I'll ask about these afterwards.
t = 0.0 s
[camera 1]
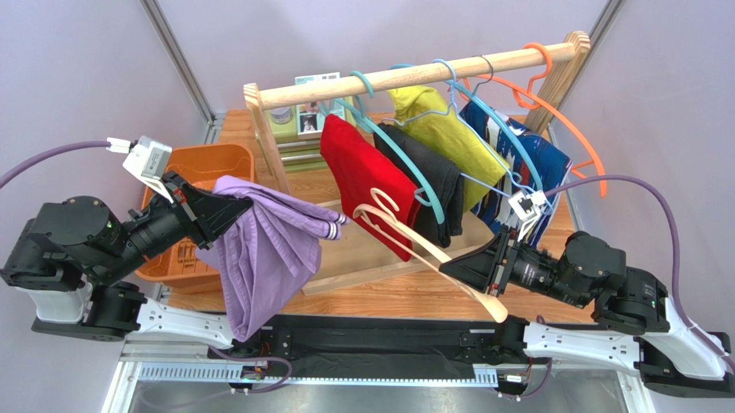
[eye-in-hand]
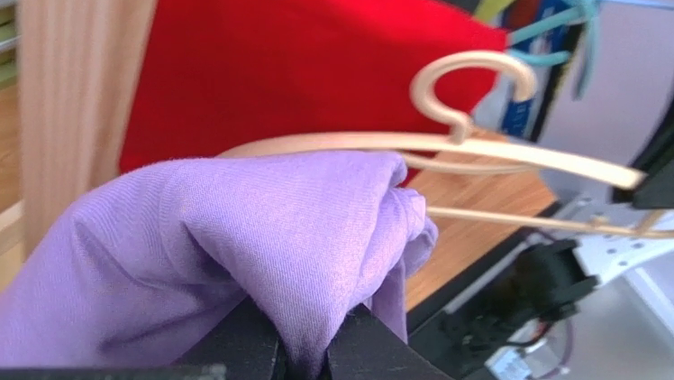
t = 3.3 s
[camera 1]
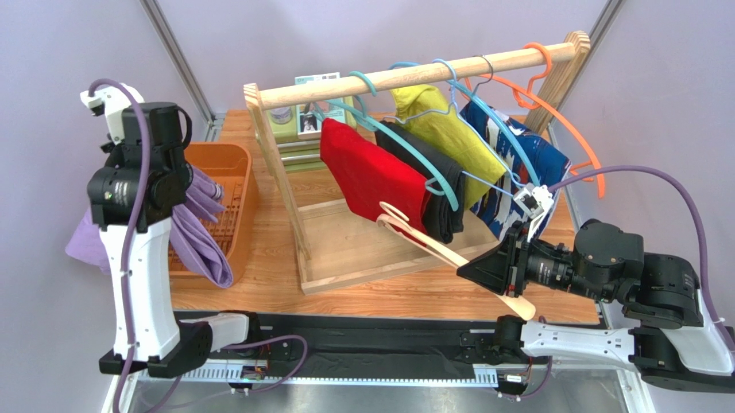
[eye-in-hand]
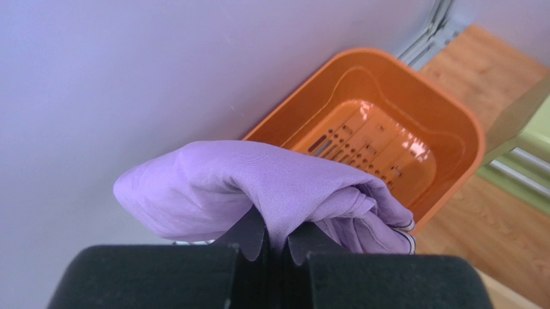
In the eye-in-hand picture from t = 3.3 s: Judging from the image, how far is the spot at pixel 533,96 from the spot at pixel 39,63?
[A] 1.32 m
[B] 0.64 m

B

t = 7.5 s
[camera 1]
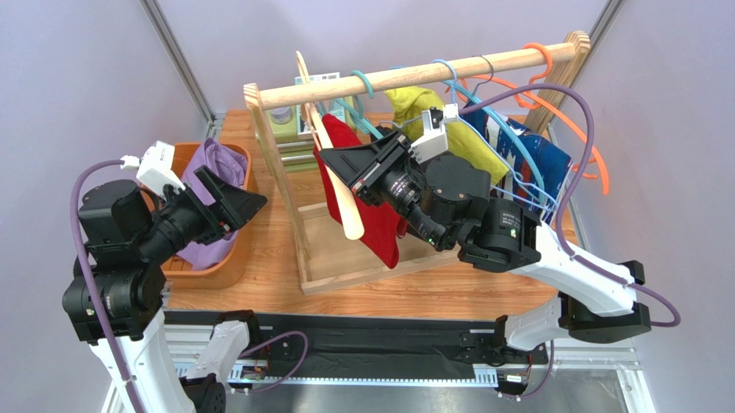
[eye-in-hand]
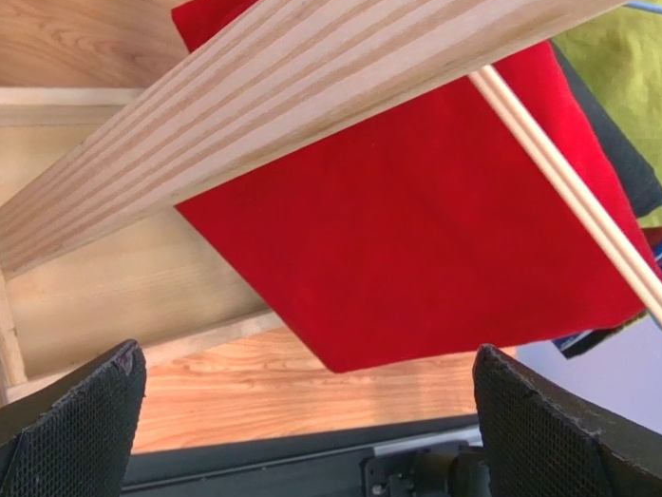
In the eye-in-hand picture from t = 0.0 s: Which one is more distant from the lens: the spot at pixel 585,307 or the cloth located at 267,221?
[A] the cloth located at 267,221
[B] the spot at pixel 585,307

B

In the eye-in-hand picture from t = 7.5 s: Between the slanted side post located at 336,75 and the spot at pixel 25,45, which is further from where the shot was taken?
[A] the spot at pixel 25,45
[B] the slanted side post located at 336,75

A

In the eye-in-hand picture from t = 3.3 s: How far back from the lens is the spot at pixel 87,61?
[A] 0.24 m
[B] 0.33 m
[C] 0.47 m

A

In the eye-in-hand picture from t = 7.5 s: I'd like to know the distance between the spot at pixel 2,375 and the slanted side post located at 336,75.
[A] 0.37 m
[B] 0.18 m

A

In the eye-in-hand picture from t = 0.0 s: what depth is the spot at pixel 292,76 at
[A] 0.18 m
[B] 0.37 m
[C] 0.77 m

B

